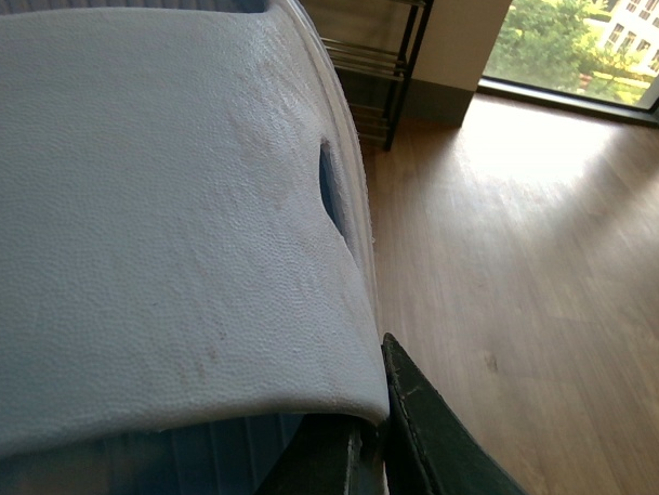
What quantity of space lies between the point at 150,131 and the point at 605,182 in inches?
59.34

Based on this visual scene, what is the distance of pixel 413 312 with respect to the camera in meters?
0.76

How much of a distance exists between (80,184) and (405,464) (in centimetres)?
6.7

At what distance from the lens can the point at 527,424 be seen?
0.64 m

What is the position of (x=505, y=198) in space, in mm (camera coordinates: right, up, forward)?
(452, 125, 1097)

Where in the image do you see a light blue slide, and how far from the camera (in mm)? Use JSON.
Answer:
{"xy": [150, 226], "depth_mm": 63}

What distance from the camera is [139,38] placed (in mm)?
82

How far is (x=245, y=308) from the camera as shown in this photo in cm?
6.1

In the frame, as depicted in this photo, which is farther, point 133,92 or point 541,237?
point 541,237

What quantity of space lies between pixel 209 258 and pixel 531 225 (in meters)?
1.09

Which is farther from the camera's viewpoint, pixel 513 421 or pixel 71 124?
pixel 513 421

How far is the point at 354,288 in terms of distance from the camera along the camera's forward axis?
78 millimetres

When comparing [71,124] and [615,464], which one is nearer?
[71,124]

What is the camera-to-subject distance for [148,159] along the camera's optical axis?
0.07 metres

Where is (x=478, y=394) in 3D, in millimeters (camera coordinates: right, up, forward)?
(232, -229, 662)

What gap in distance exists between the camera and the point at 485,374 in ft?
2.27

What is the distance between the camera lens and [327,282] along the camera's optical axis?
0.235ft

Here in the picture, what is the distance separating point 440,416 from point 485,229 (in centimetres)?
97.4
